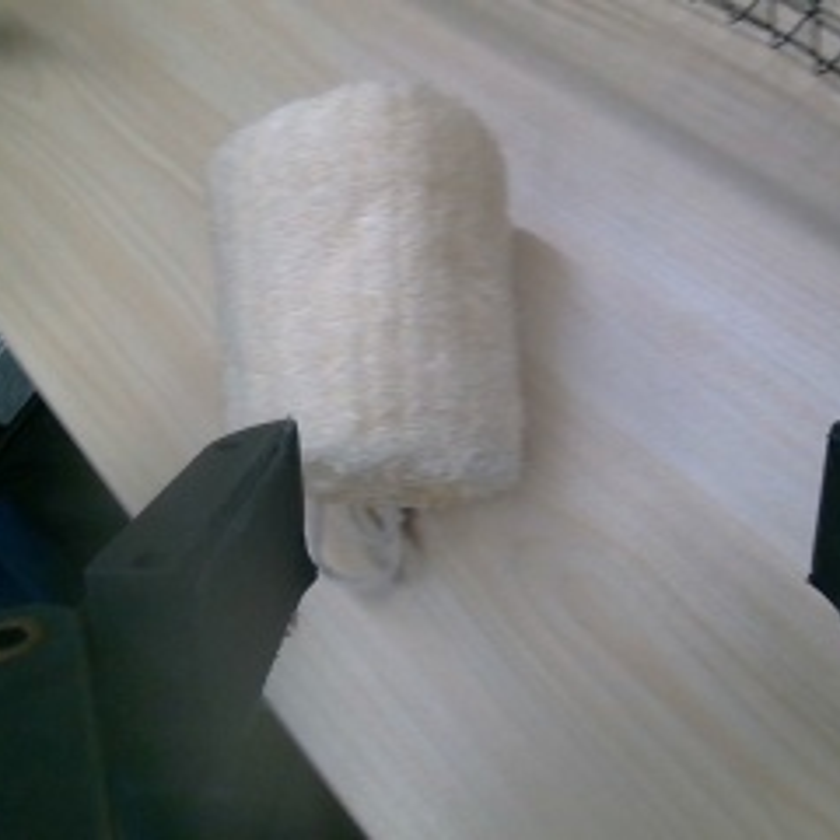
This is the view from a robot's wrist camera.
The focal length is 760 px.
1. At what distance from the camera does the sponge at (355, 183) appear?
I'd estimate 14.3 centimeters.
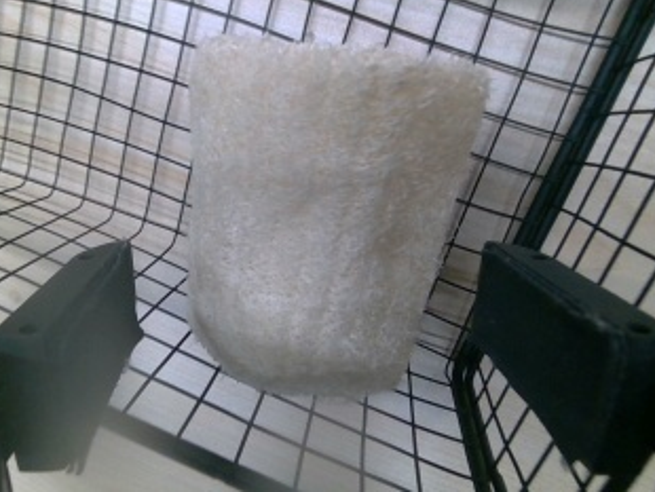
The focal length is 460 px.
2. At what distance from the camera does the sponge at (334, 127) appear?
I'd estimate 8.2 centimeters.
